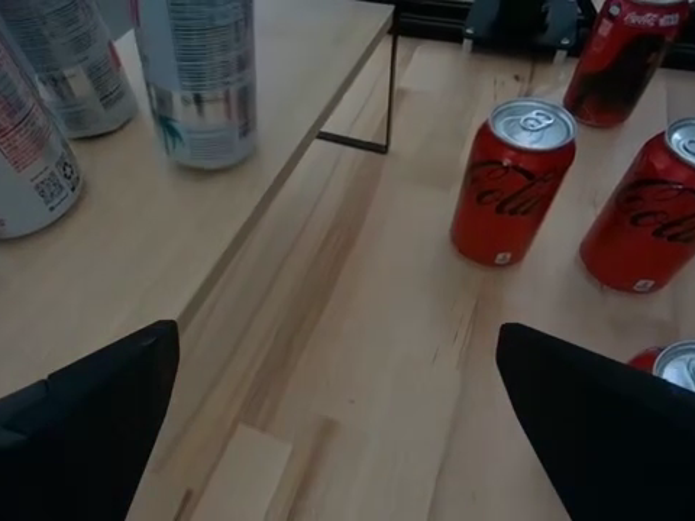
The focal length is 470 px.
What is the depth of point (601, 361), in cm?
8.4
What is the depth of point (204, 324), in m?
0.38
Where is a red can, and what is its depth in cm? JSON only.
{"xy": [636, 28], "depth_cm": 40.2}
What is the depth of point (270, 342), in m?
0.36
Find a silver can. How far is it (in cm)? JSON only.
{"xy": [196, 34], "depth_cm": 19.9}
